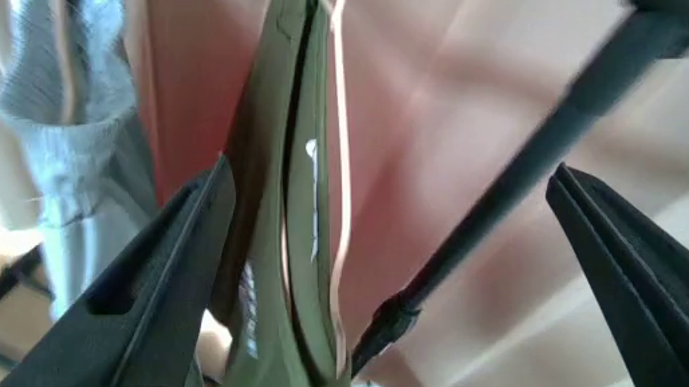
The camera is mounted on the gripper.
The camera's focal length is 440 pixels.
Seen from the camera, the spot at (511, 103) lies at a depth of 43.2 centimetres.
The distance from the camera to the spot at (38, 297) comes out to 102.5 centimetres.
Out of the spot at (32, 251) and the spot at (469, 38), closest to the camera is the spot at (469, 38).
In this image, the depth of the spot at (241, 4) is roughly 43.0 centimetres.
